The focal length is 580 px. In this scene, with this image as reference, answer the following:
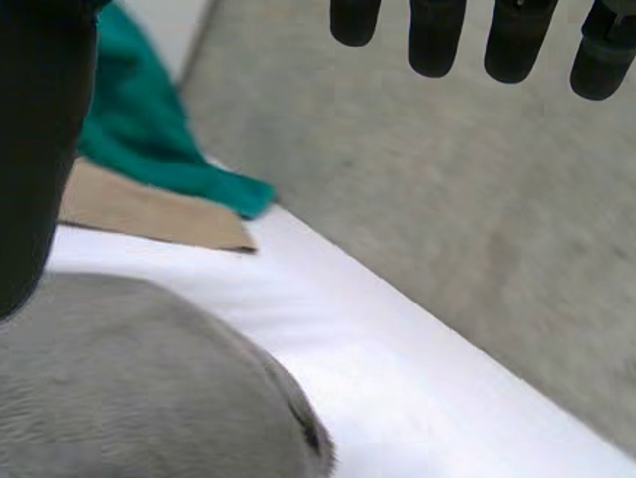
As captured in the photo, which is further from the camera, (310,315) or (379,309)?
(379,309)

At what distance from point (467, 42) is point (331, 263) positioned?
11.91 inches

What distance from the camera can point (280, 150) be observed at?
0.843m

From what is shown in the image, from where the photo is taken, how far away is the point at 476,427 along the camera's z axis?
1.453 ft

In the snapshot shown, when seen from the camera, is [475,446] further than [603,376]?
No

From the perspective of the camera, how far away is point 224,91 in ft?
2.999

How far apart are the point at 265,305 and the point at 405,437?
0.528 ft

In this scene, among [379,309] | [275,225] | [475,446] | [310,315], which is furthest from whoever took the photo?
[275,225]

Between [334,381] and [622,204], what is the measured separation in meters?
0.365

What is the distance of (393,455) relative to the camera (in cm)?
35.2

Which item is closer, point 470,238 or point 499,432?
point 499,432

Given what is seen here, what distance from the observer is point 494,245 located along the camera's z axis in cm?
64.9

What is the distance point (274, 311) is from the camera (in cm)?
47.0

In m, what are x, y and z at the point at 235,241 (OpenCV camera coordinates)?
(-0.078, 0.003, 0.546)

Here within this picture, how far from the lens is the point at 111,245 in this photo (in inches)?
17.54

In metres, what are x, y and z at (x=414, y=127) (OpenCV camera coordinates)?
(0.119, -0.137, 0.716)

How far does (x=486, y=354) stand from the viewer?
64.5 centimetres

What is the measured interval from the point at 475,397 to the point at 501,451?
7.9cm

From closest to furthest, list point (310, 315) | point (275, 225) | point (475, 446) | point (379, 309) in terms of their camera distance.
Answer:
point (475, 446), point (310, 315), point (379, 309), point (275, 225)

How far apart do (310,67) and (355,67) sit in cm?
7.6

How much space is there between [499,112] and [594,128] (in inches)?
4.11

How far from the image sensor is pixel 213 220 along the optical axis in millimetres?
553

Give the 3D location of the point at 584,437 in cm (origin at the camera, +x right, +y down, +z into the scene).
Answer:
(25.9, 19.3, 53.9)
